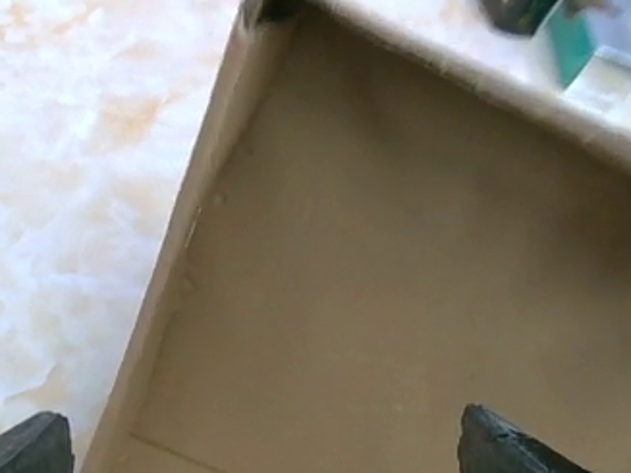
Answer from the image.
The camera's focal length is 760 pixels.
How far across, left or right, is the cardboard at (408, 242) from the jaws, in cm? Right 4.2 centimetres.
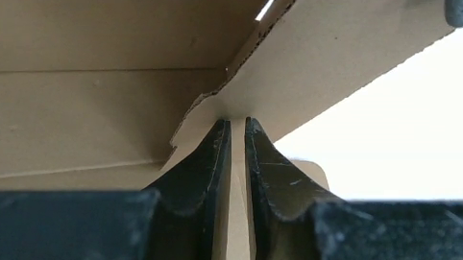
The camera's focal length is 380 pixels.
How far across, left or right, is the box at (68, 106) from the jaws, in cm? Left 9.2 centimetres.
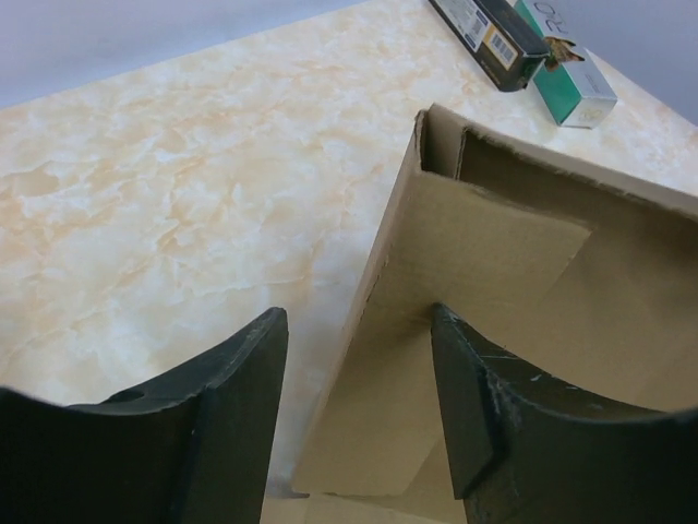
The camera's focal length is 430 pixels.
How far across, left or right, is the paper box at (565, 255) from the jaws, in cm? Right 6.6 centimetres.
